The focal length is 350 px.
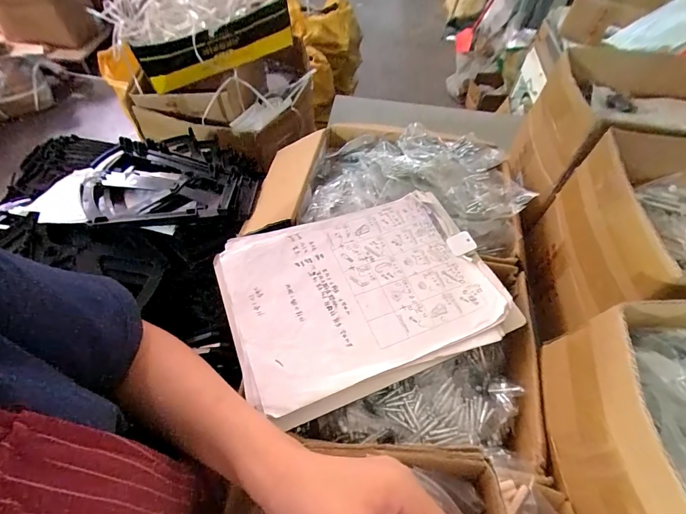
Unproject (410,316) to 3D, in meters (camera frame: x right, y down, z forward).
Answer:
(0.080, 0.070, 0.409)

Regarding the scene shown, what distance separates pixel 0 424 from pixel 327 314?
0.28 meters

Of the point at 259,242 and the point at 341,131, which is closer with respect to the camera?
the point at 259,242

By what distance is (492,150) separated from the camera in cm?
60.1

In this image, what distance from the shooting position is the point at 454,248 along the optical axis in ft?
1.52

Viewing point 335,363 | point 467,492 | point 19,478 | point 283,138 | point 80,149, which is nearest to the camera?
point 19,478

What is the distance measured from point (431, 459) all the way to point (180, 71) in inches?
37.99

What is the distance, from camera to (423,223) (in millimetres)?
483

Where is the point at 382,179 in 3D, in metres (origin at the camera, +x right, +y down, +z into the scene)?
(0.061, -0.119, 0.536)

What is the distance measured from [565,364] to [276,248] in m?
0.35

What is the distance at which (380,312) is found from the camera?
1.345 ft

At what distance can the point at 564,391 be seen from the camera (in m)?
0.35

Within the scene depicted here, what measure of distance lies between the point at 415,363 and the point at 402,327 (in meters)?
0.04

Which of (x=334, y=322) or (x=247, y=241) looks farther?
(x=247, y=241)

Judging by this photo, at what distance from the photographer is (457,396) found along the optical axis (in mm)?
396

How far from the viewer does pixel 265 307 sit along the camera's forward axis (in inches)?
15.97

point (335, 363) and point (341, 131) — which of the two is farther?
point (341, 131)

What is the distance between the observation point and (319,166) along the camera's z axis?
609 millimetres

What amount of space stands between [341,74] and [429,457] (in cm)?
167.2

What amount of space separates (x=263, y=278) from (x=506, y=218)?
0.36 m

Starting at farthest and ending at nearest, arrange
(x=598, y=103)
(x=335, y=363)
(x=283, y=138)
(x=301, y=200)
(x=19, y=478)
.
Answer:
(x=283, y=138), (x=598, y=103), (x=301, y=200), (x=335, y=363), (x=19, y=478)

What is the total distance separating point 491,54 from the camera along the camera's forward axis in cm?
223.7

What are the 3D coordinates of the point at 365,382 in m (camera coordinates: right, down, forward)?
(0.023, 0.130, 0.360)
